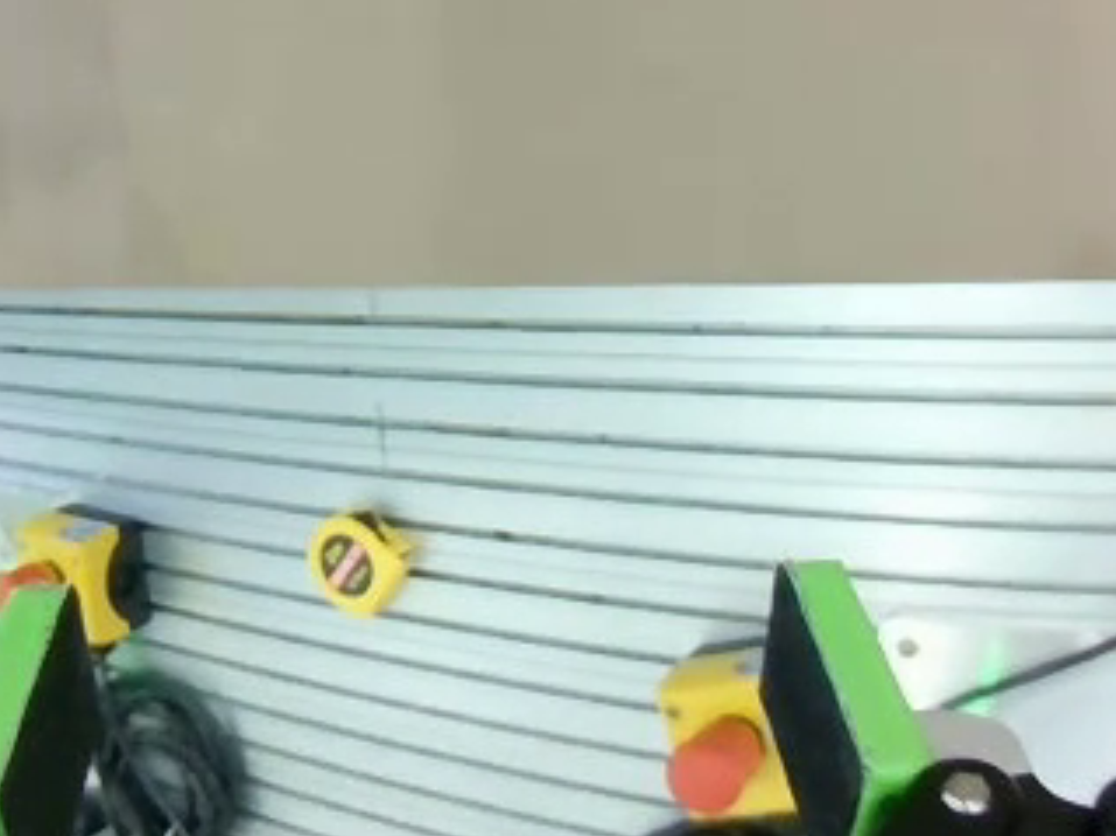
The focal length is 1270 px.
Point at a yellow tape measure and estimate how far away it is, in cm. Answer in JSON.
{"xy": [358, 554], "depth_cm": 73.7}
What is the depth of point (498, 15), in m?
0.502
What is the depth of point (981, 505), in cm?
54.6
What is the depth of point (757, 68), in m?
0.446
